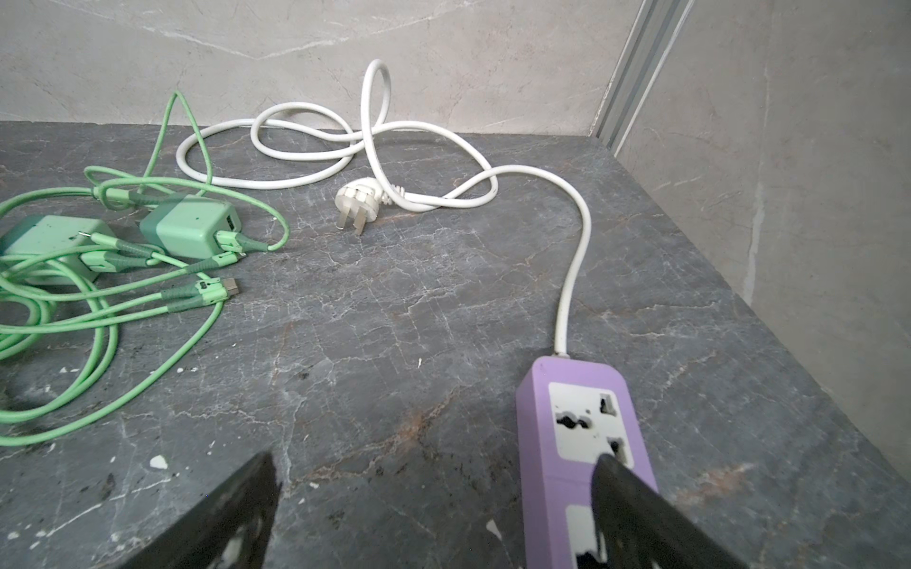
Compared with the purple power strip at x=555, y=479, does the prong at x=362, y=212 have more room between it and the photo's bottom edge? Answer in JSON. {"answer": "yes"}
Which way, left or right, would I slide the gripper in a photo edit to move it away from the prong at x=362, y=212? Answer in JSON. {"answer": "right"}
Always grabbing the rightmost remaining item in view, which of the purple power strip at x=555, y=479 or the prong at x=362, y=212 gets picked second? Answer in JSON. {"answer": "the prong"}
